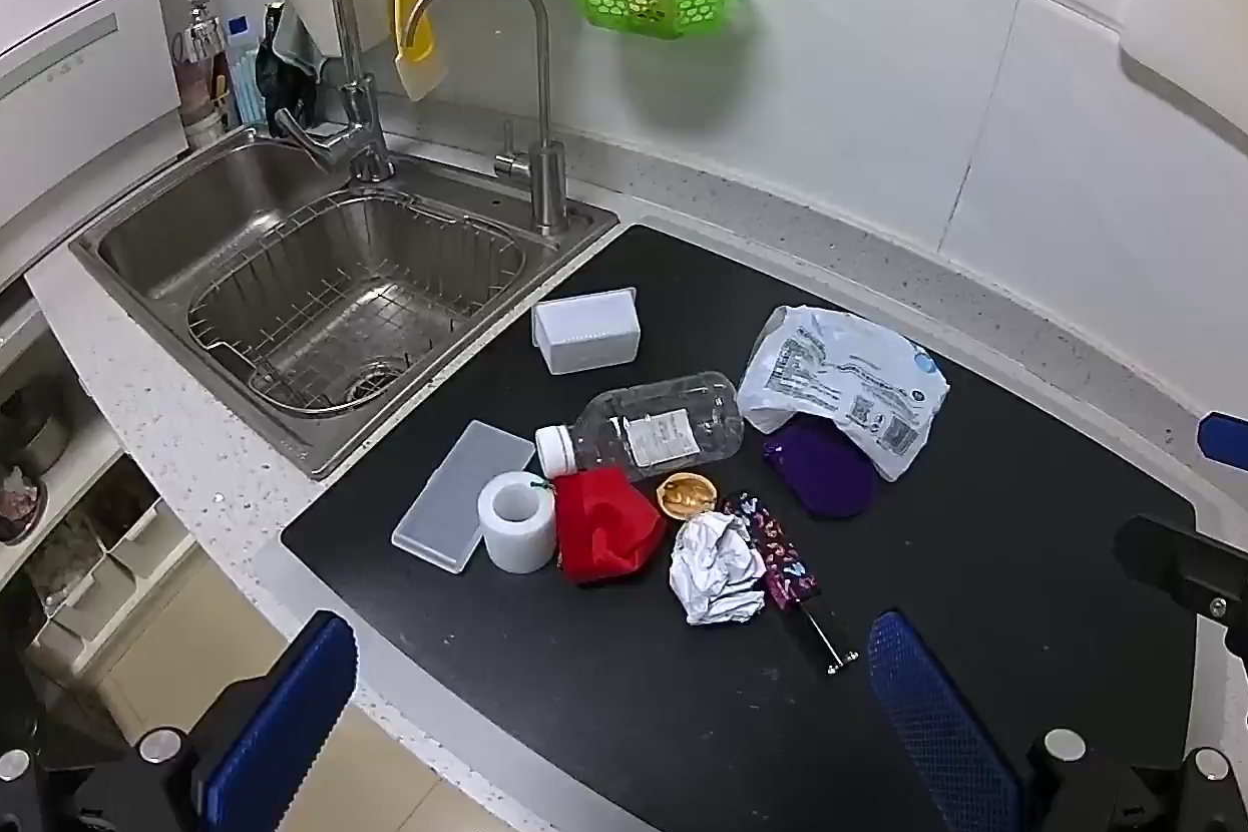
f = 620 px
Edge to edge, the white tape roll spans 4cm.
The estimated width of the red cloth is 6cm.
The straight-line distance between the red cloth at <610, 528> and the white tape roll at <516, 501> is 6cm.
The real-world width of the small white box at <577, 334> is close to 5cm.
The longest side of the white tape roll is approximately 6cm.
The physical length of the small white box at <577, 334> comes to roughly 8cm.
